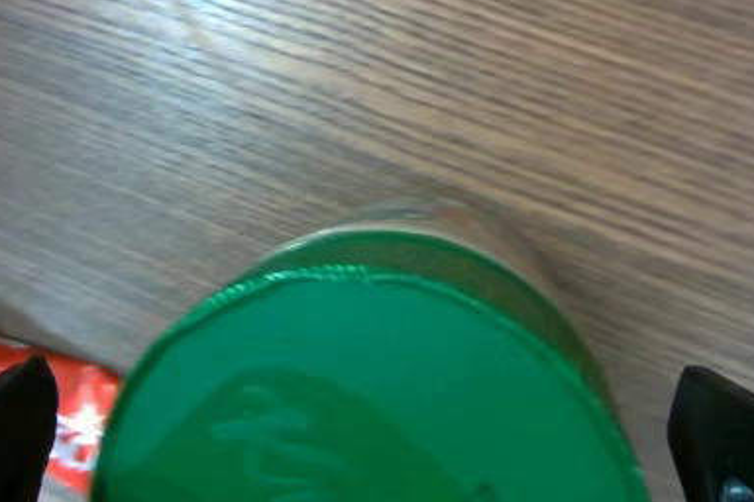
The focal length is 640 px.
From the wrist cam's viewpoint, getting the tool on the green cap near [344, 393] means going up.
